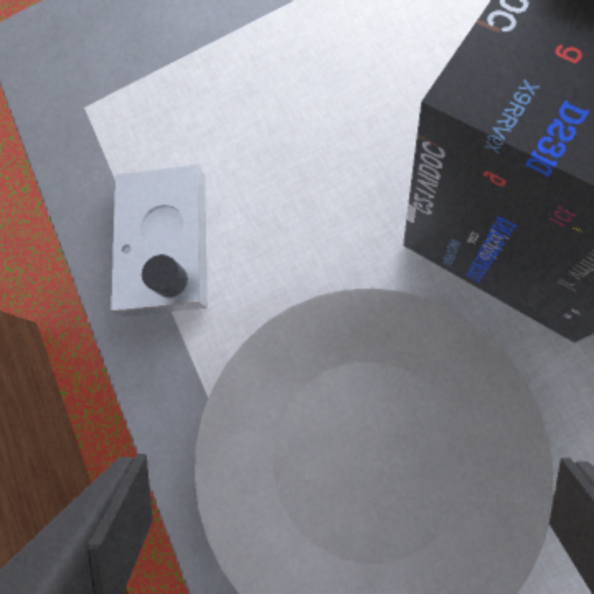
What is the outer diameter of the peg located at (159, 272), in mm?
27
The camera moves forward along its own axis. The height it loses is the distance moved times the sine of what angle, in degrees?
73
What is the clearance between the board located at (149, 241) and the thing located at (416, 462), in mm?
48
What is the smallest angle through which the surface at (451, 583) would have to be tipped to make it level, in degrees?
26
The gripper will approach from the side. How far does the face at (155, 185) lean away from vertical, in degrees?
90
